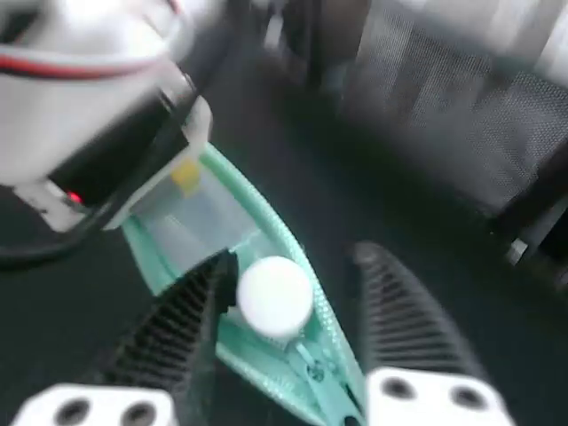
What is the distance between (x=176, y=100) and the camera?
120mm

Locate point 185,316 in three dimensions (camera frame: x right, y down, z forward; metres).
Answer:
(-0.028, 0.026, 0.101)

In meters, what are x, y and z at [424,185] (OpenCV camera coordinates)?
(0.145, -0.032, 0.453)

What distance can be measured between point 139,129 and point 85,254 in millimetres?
217

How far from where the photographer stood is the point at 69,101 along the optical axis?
0.316ft

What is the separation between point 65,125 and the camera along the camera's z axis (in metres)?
0.099

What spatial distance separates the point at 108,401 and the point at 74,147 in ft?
0.208

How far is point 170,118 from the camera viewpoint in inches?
4.73

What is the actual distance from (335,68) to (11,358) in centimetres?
49.5

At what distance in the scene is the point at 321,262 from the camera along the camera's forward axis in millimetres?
344

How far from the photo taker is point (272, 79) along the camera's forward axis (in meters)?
0.514

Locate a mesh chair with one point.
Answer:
(461, 116)

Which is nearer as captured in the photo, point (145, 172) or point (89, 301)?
point (145, 172)

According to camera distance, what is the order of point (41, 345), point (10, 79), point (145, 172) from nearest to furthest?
point (10, 79)
point (145, 172)
point (41, 345)

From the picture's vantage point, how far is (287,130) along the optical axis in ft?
1.486

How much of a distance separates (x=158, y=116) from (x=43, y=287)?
0.215 m

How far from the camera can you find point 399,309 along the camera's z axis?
0.334ft

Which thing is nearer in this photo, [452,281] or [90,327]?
[90,327]
